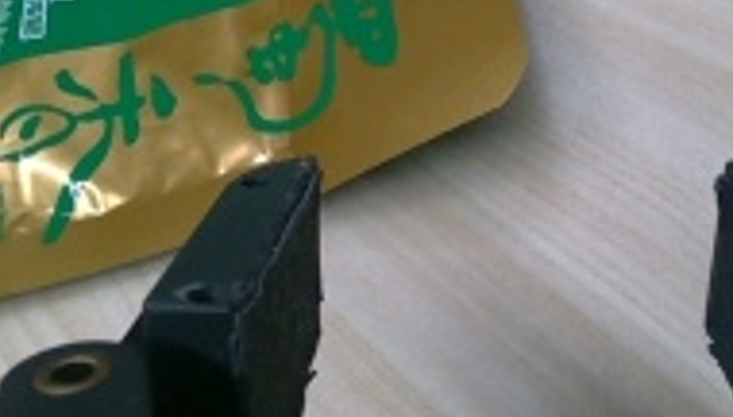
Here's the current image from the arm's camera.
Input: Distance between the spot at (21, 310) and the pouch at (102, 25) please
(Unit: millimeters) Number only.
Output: 68
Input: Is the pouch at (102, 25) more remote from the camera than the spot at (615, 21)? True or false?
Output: True
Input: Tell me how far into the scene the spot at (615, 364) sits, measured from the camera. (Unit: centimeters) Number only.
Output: 13.5
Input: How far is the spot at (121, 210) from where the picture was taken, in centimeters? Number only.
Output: 17.9
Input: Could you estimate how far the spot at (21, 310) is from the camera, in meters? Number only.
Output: 0.182
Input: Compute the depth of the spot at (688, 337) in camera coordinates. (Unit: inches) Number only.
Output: 5.2
